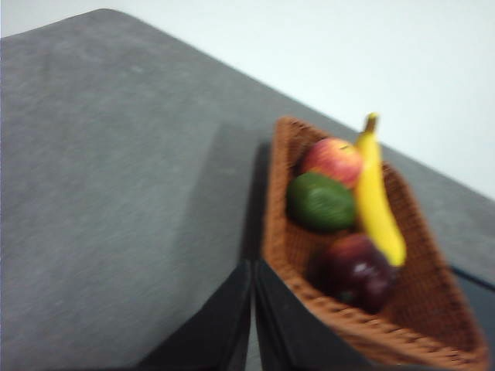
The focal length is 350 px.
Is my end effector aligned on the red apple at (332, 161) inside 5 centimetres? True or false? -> False
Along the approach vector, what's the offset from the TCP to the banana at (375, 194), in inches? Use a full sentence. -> The remaining forward travel before the fingers are even with the banana at (375, 194) is 10.6 inches.
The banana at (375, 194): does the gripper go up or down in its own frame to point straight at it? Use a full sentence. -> To aim directly at the banana at (375, 194), the end effector must shift, in its own frame, down.
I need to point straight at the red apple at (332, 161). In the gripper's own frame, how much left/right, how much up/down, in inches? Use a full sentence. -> The in-plane displacement from the gripper axis to the red apple at (332, 161) amounts to 3.4 inches right and 1.6 inches down.
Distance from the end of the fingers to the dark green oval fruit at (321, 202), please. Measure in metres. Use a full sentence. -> The distance separating the dark green oval fruit at (321, 202) from the fingertips is 0.231 metres.
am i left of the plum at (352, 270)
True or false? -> True
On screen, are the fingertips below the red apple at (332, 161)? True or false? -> True.
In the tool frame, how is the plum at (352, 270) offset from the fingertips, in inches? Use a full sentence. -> The fingertips will meet the plum at (352, 270) after a gripper-frame move of 3.1 inches right, 3.7 inches down and 5.5 inches forward.
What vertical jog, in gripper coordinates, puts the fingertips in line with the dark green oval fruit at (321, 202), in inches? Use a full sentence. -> The gripper's vertical error to the dark green oval fruit at (321, 202), expressed in its own frame, is 2.6 inches down.
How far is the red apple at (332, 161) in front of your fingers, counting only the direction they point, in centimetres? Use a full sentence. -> The axial distance from the jaws to the red apple at (332, 161) is 27.1 centimetres.
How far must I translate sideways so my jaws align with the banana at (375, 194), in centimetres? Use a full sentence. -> Laterally, the banana at (375, 194) lies away from the gripper tips by 13.9 centimetres right.
